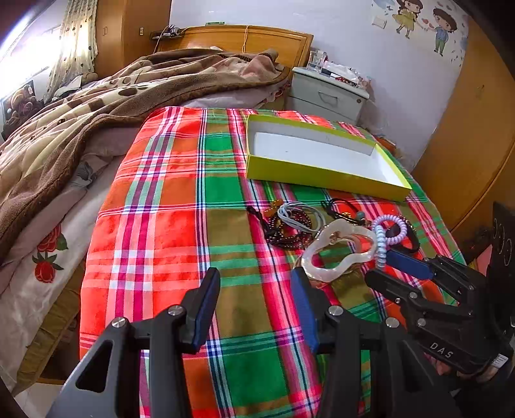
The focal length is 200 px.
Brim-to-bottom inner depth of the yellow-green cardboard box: 3.0 cm
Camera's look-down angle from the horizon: 47°
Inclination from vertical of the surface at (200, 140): 90°
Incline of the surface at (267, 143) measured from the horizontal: 1°
